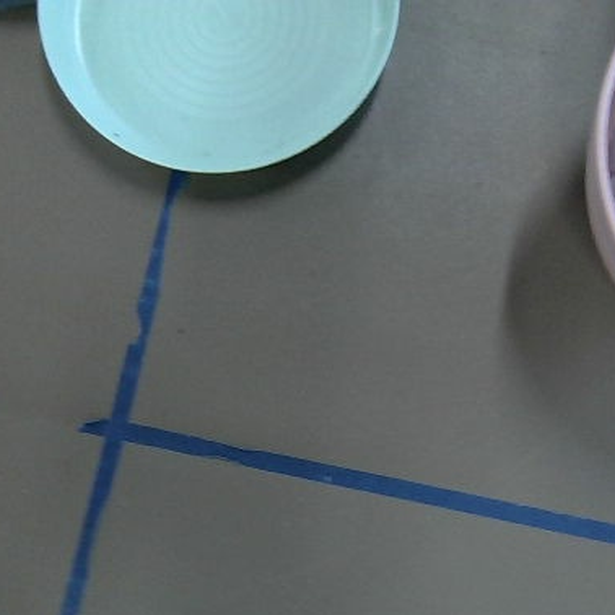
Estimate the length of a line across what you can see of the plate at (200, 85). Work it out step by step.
True span ≈ 16.4 cm
Edges: (59, 86), (373, 86)
Span in the image = 373 - 59 = 314 px
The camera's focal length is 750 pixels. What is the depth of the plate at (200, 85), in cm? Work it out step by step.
Distance from the camera = focal length * true span / span in the image = 750 * 16.4 / 314 = 39.2 cm
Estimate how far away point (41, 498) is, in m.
0.391
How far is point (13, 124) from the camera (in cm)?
40.4
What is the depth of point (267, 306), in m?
0.396
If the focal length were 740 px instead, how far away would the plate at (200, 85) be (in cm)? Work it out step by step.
Distance from the camera = focal length * true span / span in the image = 740 * 16.4 / 314 = 38.6 cm
